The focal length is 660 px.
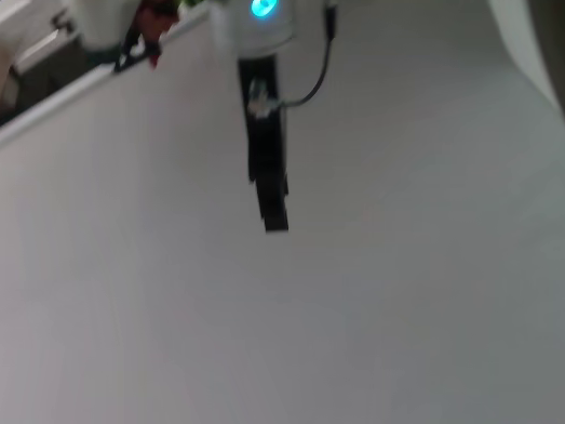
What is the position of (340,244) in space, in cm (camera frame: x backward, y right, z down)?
(-48.1, 4.3, 2.4)

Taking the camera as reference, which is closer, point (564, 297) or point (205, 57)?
point (564, 297)

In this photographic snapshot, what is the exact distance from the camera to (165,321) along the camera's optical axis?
502 millimetres

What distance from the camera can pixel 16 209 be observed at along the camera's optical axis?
1.972 feet

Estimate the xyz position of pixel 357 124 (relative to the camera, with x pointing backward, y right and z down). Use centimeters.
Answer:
(-52.0, 5.9, -6.9)

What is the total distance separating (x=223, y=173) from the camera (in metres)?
0.54

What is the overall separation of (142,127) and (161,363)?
220mm

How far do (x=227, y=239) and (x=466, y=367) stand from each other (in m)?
0.20

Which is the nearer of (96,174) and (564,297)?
(564,297)

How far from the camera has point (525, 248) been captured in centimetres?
43.9

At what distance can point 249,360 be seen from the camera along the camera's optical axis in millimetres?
468

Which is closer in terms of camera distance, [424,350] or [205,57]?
[424,350]

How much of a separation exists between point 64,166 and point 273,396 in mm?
298

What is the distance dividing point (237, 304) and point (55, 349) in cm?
15.4

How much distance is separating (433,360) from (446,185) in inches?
4.94

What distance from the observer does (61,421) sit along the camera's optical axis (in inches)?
19.49

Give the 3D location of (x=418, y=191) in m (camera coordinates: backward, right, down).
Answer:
(-0.479, 0.099, -0.015)

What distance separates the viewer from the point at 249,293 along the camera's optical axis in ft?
1.60

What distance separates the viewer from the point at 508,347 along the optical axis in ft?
1.37

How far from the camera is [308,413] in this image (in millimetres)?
440

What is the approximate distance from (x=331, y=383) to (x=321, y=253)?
0.09m
